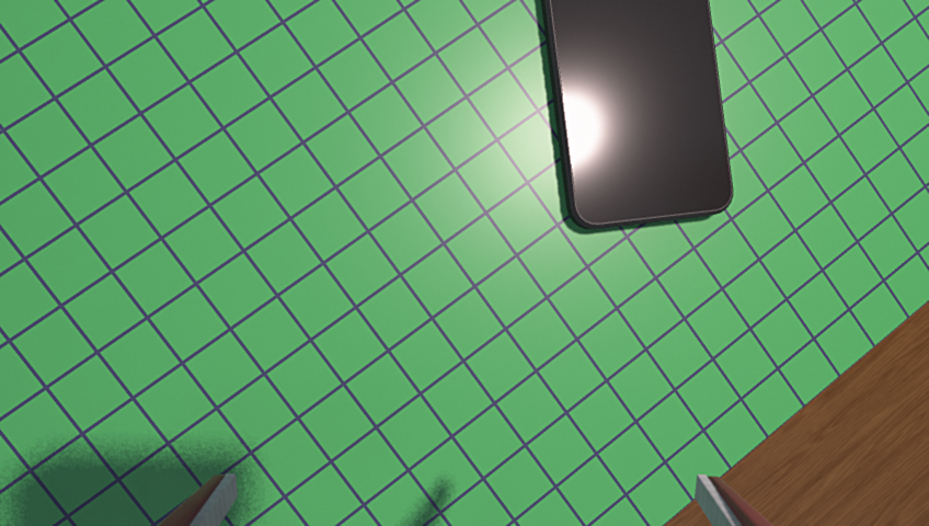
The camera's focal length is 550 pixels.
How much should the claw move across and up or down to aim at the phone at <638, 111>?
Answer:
right by 6.9cm / up by 7.6cm
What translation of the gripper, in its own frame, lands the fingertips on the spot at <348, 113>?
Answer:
left by 4.5cm / up by 7.4cm / forward by 12.7cm
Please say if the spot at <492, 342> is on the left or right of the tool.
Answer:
right
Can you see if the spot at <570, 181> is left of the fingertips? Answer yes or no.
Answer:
no
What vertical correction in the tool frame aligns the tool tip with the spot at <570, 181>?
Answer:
up by 4.9cm
